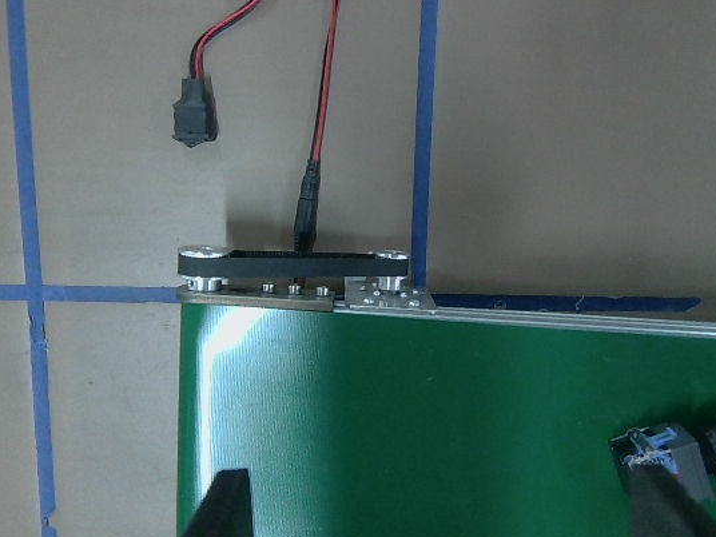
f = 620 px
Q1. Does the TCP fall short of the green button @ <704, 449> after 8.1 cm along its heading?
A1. Yes

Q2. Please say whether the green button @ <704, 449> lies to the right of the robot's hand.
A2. Yes

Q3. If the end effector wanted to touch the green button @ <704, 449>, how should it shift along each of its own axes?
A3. 15.5 cm to the right, 6.4 cm down, 16.4 cm forward

